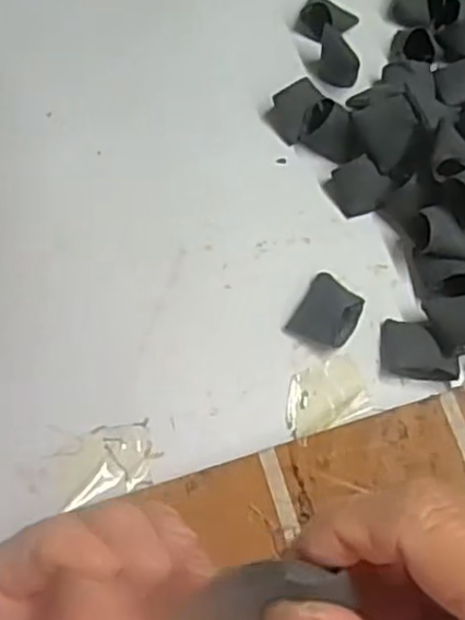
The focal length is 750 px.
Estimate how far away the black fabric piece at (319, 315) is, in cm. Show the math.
Opposite edges: (331, 274), (293, 336)
Real size ≈ 4.5 cm
Size in the image = √((331 - 293)² + (336 - 274)²) = 73 px
Distance from the camera = focal length × real size / size in the image = 750 × 4.5 / 73 = 46.2 cm
